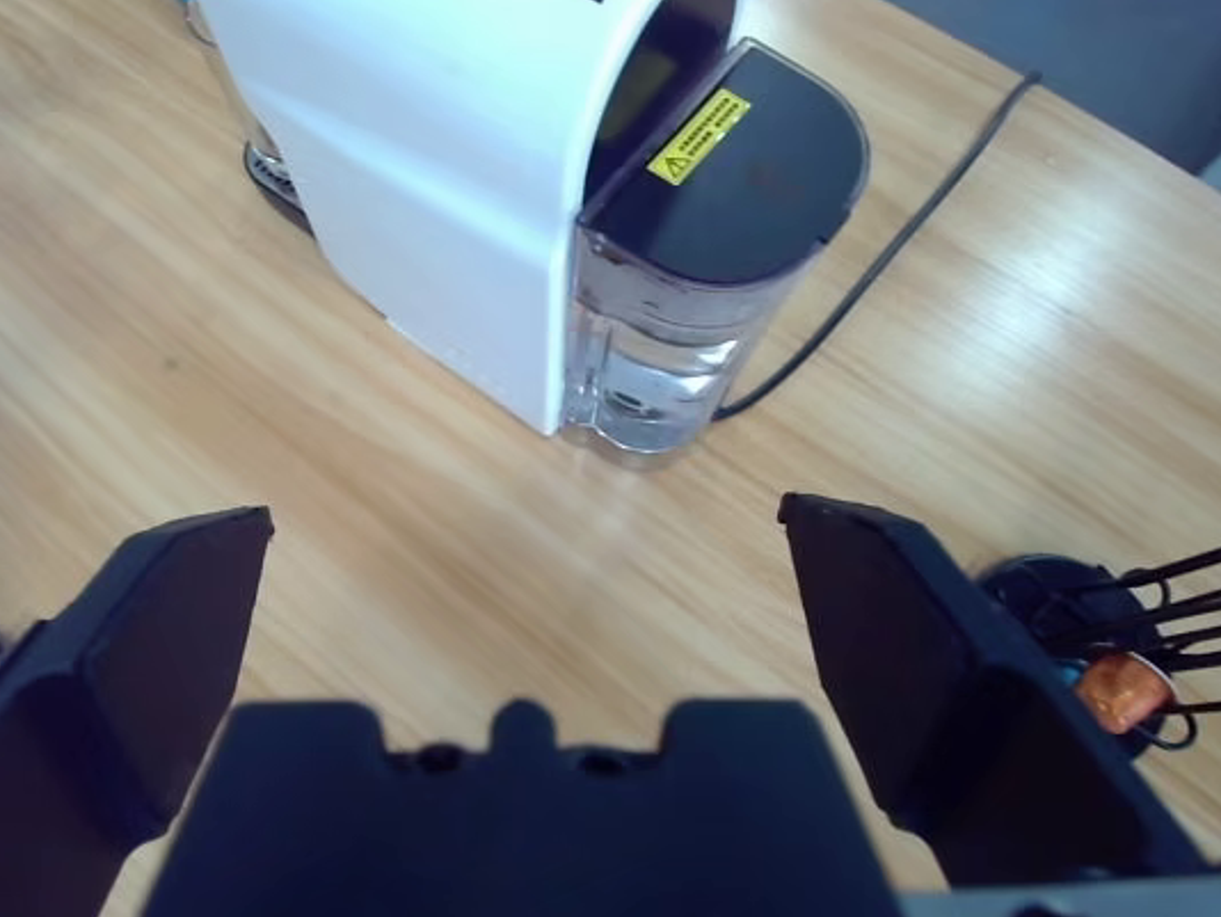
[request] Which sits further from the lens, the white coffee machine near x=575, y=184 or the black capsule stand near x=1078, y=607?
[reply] black capsule stand
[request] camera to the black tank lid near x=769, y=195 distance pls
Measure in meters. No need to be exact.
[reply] 0.23
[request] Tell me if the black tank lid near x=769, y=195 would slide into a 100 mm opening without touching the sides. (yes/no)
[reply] Yes
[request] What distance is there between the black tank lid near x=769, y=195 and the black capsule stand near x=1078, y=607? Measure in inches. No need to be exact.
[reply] 11
